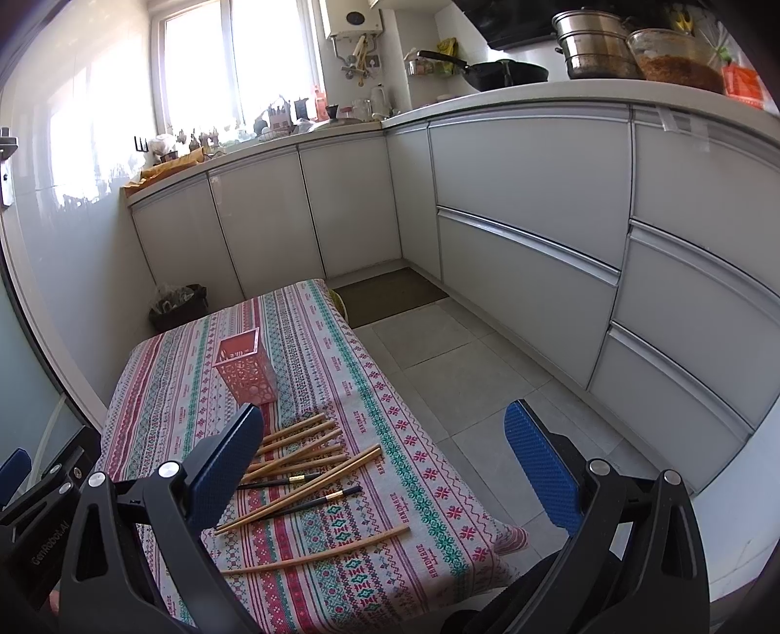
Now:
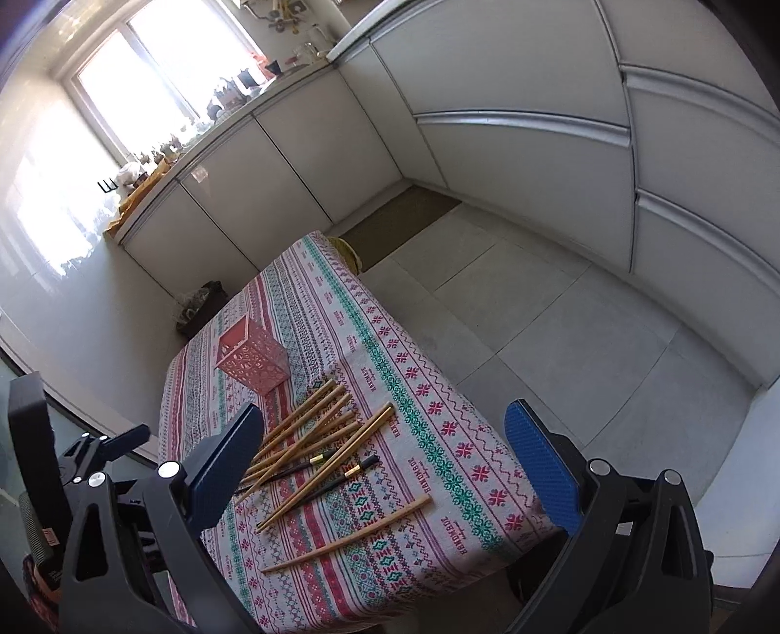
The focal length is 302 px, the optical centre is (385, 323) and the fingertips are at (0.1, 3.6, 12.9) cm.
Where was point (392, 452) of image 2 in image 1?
[375, 486]
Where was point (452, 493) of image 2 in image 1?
[428, 526]
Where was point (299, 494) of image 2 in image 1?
[271, 507]
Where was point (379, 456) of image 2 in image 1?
[362, 487]
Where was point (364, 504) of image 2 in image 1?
[342, 525]
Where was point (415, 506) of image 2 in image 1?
[393, 533]
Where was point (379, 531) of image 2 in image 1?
[354, 551]
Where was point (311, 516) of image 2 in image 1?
[282, 529]
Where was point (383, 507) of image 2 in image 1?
[361, 531]
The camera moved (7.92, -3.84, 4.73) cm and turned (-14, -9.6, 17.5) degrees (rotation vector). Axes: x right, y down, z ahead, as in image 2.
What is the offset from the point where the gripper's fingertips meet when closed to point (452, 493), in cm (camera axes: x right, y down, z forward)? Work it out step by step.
Match in image 1: (428, 526)
Lens distortion: too large to triangulate
Depth ≈ 23.1 cm
Right of the camera ≈ 5.9 cm
Down from the camera ≈ 15.1 cm
From the fingertips = (right, down, depth) - fingertips = (5.9, 15.1, 23.1) - (0.1, 3.6, 12.9) = (5.8, 11.5, 10.2) cm
Between the fingers? no
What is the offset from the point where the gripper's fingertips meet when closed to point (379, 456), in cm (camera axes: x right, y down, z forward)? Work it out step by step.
Match in image 1: (362, 487)
Lens distortion: large, but it mostly cancels out here
Corrected for the turn = (362, 487) rotated by (14, 9.6, -17.5) degrees = (448, 395)
Parallax in x = 448 - 379 = 69 px
Pixels from centre = 448 - 385 = 63 px
Depth = (focal length * move right - pixels from centre * move ahead) / parallax = (302 * 7.92 - 63 * 4.73) / 69 = (2391.84 - 297.99) / 69 = 2093.85 / 69 = 30.3 cm
Right of the camera ≈ -0.6 cm
Down from the camera ≈ 14.3 cm
From the fingertips = (right, down, depth) - fingertips = (-0.6, 14.3, 30.3) - (0.1, 3.6, 12.9) = (-0.7, 10.7, 17.4) cm
Between the fingers? no
